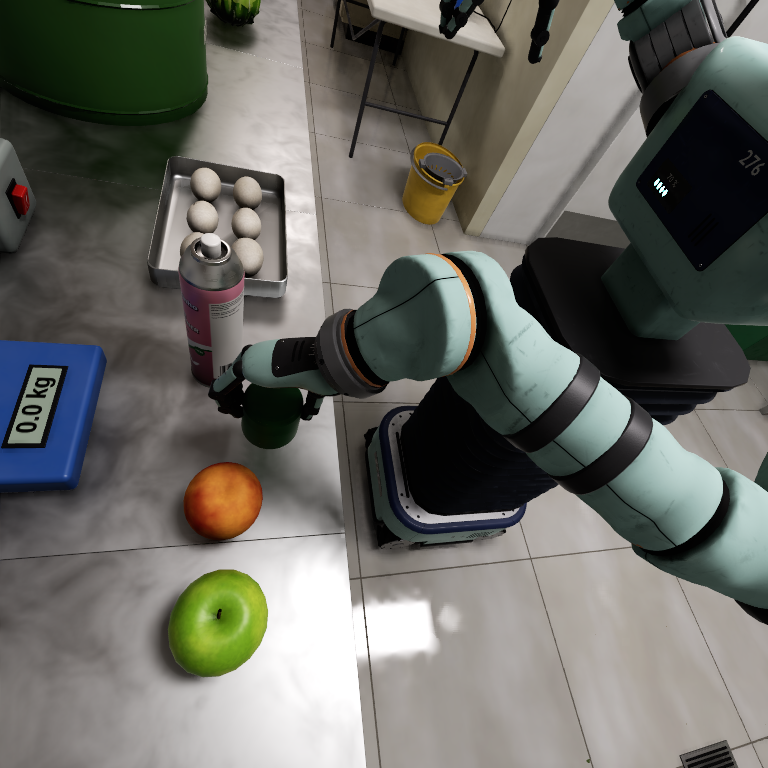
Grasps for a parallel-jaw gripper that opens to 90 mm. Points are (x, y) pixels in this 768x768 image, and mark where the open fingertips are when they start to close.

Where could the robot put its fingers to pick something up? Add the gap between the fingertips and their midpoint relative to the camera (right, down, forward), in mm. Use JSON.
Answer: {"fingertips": [[157, 651], [274, 593]], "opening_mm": 90, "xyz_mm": [-130, 188, 338]}

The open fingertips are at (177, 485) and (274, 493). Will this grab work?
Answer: Yes

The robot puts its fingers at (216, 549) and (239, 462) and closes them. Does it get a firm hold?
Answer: Yes

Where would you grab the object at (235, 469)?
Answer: [[171, 510], [272, 496]]

